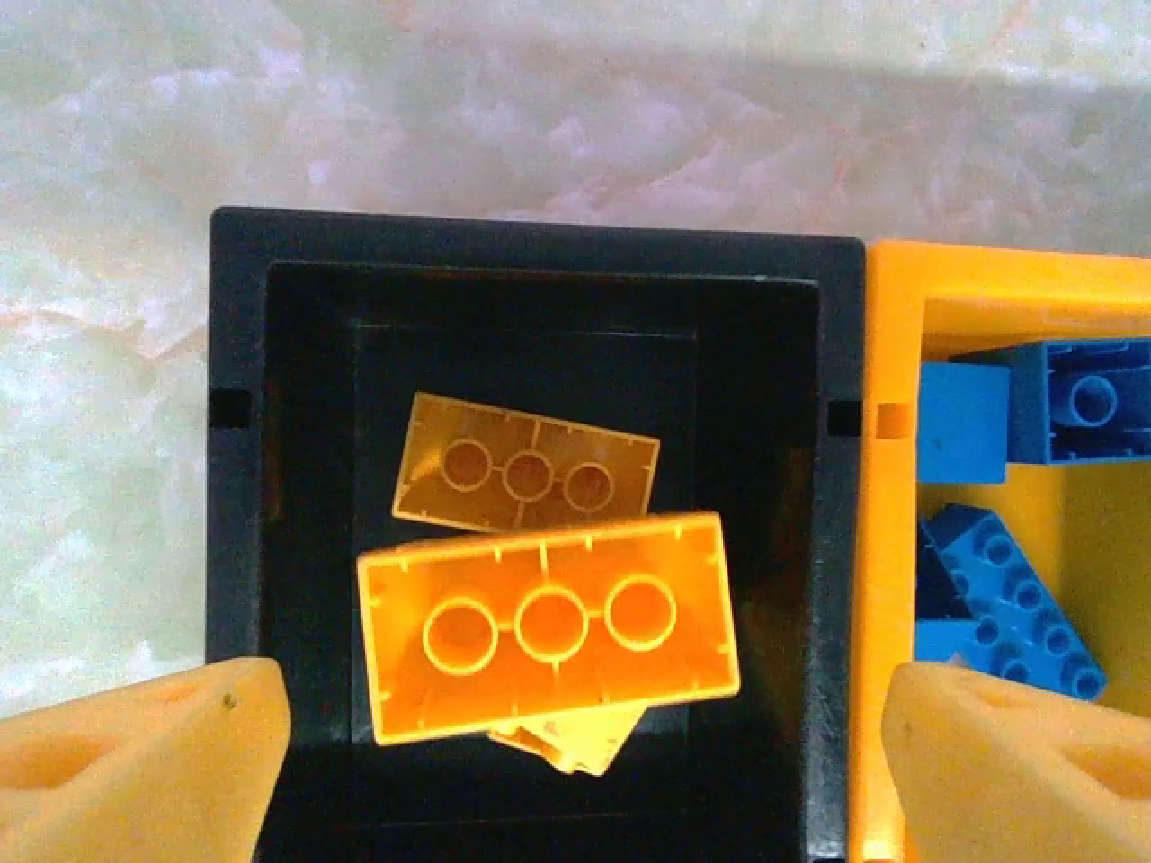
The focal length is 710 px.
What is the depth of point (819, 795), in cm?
13.6
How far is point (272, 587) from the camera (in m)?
0.13
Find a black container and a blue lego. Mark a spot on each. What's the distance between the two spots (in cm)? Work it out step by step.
Black container: at (705, 342), depth ~ 20.3 cm
Blue lego: at (1081, 394), depth ~ 18.6 cm
Difference across the image ~ 9.8 cm
Depth difference = 20.3 - 18.6 = 1.7 cm
Total distance = sqrt(difference across the image**2 + depth difference**2) = sqrt(9.8**2 + 1.7**2) = 9.9 cm
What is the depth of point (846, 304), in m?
0.13
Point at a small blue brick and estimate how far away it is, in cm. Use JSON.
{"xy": [1026, 642], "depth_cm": 20.2}
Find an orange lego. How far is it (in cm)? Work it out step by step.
Pixel: (490, 630)
Opposite edges: (365, 648), (729, 602)
Apparent size = sqrt((729 - 365)**2 + (648 - 602)**2) = 367 px
Physical size ~ 6.6 cm
Distance from the camera = focal length * physical size / apparent size = 710 * 6.6 / 367 = 12.8 cm
